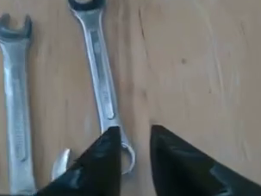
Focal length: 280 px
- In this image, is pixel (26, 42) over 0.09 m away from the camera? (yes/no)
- Yes
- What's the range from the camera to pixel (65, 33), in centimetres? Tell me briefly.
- In this image, the depth of pixel (65, 33) is roughly 15.6 cm.
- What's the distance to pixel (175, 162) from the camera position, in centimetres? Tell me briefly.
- Along the camera's viewing axis, pixel (175, 162) is 8.1 cm out.
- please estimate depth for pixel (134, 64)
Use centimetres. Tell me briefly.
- The z-distance from the camera to pixel (134, 64) is 15.5 cm.
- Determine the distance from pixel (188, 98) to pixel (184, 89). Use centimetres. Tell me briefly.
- The Euclidean distance from pixel (188, 98) to pixel (184, 89) measures 0.5 cm.
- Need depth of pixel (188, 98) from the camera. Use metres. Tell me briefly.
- Pixel (188, 98) has a depth from the camera of 0.153 m.
